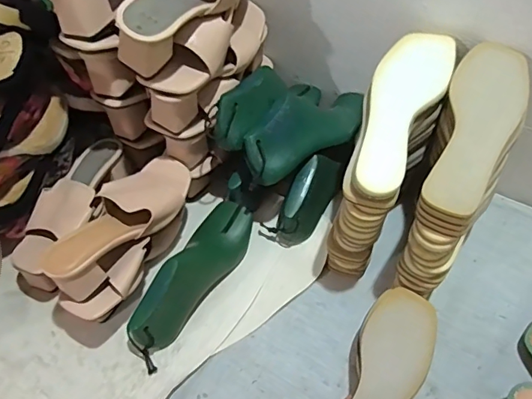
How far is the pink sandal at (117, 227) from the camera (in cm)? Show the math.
Opposite edges: (53, 280), (181, 163)
Physical size: about 22.6 cm
Size in the image = sqrt((181 - 53)^2 + (280 - 163)^2) = 173 px
Focal length: about 470 px
Distance from the camera = focal length * physical size / size in the image = 470 * 22.6 / 173 = 61.4 cm
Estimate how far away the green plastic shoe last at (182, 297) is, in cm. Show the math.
Opposite edges: (245, 206), (134, 350)
Physical size: about 25.2 cm
Size in the image = sqrt((245 - 134)^2 + (350 - 206)^2) = 182 px
Distance from the camera = focal length * physical size / size in the image = 470 * 25.2 / 182 = 65.1 cm
